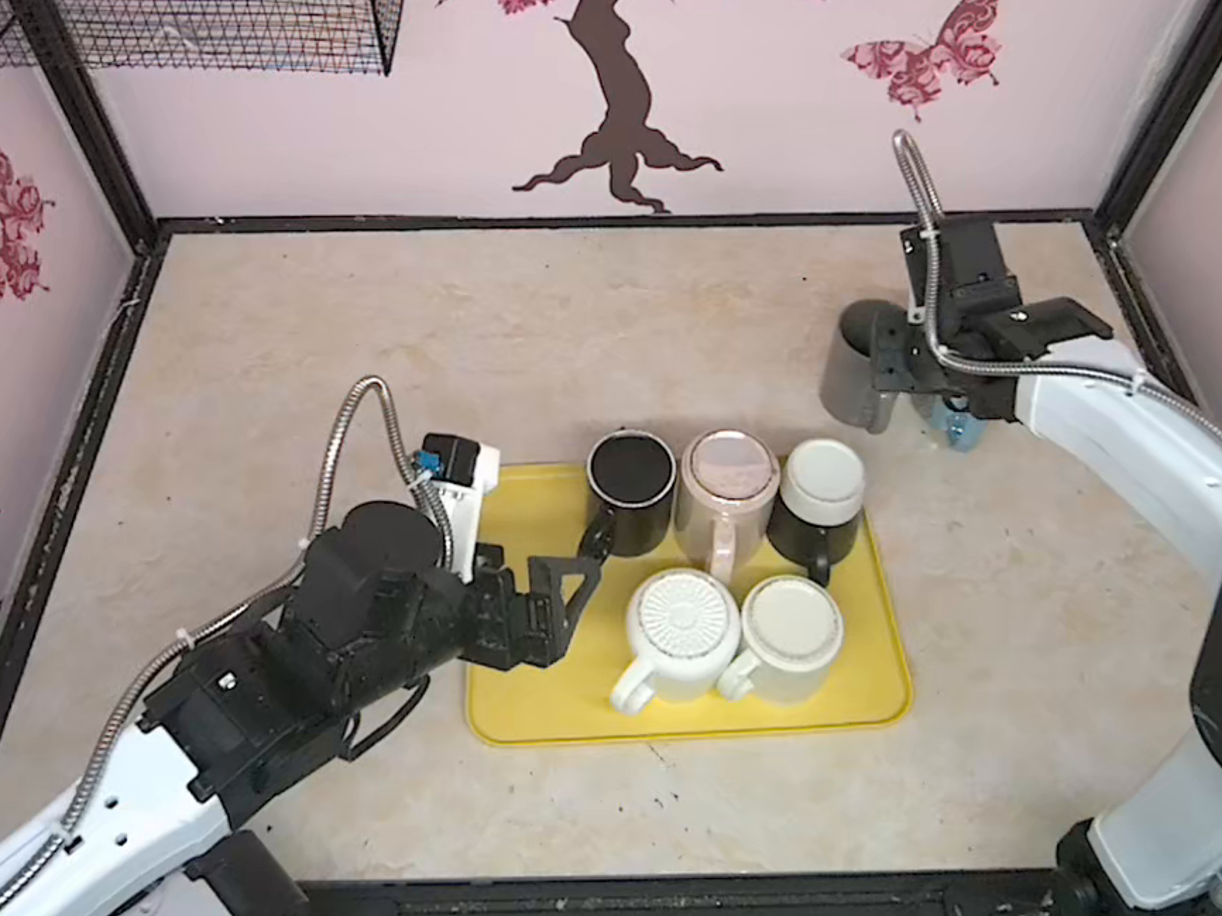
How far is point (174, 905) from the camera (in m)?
0.626
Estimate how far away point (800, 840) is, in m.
0.806
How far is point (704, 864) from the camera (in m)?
0.794
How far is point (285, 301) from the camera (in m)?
1.163
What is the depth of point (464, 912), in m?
0.779
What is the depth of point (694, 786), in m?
0.833
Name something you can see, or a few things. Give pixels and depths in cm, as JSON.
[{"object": "cream white mug", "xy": [792, 623], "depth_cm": 83.9}, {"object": "pink beige mug", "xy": [730, 486], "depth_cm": 85.4}, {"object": "black white mug", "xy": [814, 522], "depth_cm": 90.1}, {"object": "white ribbed mug", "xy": [683, 630], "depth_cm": 82.2}]
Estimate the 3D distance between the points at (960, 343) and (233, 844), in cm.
58.2
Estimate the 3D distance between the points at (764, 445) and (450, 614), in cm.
36.1
